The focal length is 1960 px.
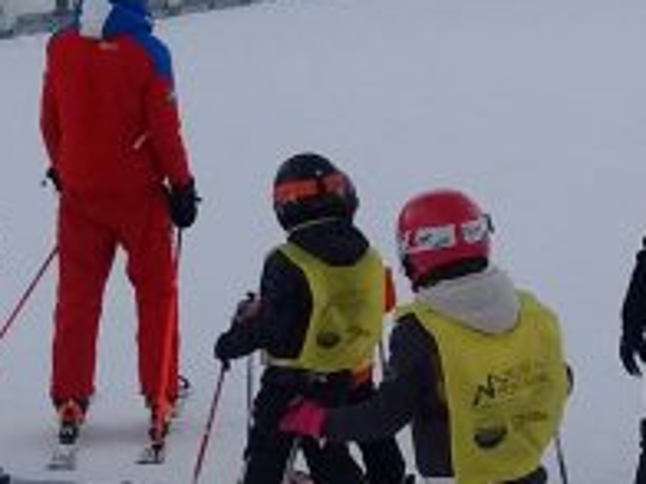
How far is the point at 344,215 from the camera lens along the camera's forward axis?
24.8ft

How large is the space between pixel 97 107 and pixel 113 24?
394 millimetres

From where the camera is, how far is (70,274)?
9688 millimetres

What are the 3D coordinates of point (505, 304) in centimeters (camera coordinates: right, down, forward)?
(53, 18, 576)

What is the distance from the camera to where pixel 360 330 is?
7701mm

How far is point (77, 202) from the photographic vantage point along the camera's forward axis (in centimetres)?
966

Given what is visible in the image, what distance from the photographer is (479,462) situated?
5.71 m

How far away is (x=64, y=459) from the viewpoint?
30.9 feet

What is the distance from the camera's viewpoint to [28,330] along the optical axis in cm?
1207

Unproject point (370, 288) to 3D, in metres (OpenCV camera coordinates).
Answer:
(0.19, 0.18, 7.71)

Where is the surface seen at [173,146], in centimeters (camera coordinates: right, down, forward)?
(-70, -45, 954)

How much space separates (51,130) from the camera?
31.9 feet

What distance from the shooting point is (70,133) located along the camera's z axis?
31.3 ft
